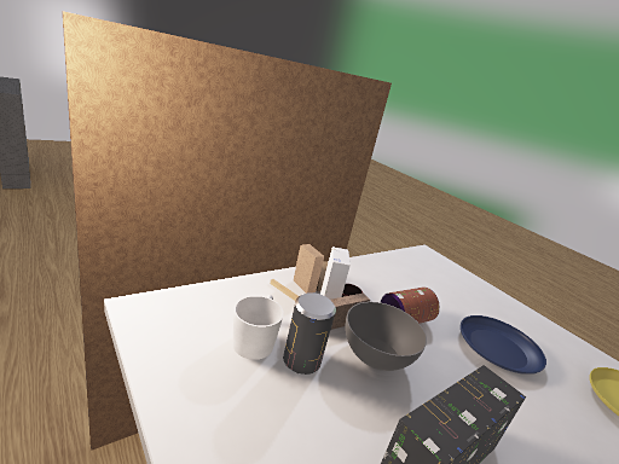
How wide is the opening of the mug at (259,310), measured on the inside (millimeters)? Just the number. 78
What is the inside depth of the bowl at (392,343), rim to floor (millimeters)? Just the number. 62
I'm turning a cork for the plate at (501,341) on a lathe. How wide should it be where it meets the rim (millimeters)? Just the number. 164
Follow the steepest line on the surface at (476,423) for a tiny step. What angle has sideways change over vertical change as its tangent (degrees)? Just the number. 90
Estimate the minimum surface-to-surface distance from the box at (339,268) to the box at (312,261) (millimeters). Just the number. 16
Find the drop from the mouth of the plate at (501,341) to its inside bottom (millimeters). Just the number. 18
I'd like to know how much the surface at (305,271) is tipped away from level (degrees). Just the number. 89
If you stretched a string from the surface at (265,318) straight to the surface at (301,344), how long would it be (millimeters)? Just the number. 112
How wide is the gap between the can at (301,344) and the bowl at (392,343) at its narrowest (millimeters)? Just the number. 40
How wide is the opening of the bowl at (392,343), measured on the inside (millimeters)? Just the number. 140
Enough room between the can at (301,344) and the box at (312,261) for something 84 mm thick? yes
